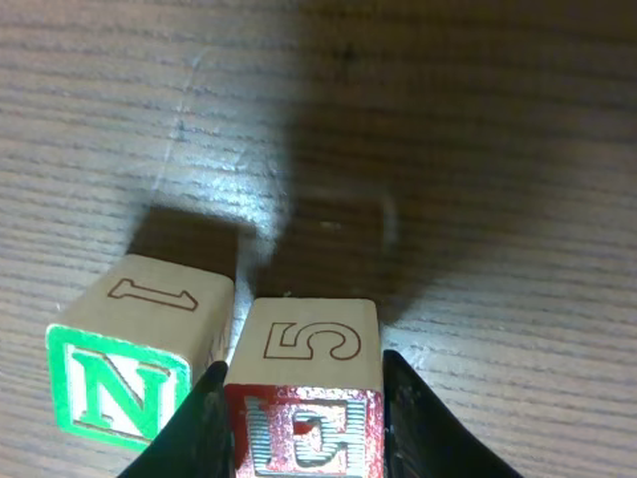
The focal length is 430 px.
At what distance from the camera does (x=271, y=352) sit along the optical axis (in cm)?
8.6

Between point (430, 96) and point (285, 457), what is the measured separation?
0.07 metres

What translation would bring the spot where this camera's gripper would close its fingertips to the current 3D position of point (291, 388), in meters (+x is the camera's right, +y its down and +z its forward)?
(0.001, -0.007, -0.017)

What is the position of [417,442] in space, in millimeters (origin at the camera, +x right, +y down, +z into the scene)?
(15, 31, 66)

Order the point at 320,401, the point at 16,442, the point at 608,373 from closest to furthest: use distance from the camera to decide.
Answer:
the point at 320,401, the point at 608,373, the point at 16,442

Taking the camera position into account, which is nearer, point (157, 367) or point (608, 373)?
point (157, 367)

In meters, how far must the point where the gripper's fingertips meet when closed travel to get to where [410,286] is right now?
0.04

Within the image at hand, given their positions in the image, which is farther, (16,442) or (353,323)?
(16,442)

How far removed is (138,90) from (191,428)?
0.223 feet

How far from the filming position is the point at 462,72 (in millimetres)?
83

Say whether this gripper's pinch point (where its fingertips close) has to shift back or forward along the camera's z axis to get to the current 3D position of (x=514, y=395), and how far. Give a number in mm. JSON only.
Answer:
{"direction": "forward", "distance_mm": 17}

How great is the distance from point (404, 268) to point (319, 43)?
2.04 inches

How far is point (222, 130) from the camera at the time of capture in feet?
0.30

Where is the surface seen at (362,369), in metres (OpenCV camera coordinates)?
(0.008, 0.025, 0.082)

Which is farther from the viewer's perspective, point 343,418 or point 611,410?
point 611,410

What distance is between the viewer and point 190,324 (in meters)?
0.09

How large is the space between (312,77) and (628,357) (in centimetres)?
9.7

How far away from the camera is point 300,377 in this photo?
0.08 m

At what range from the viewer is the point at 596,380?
108 mm

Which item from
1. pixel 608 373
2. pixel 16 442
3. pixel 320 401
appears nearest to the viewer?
pixel 320 401

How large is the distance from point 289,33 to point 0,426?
0.16 meters

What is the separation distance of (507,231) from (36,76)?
0.11 metres

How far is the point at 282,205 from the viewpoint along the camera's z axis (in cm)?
9.7

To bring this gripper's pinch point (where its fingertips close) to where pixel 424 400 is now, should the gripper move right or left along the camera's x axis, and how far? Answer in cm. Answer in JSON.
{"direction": "right", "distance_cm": 2.3}

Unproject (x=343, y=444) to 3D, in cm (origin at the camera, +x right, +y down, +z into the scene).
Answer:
(0.4, 3.8, 8.0)

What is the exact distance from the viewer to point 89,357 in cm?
8.3

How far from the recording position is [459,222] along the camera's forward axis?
3.74 inches
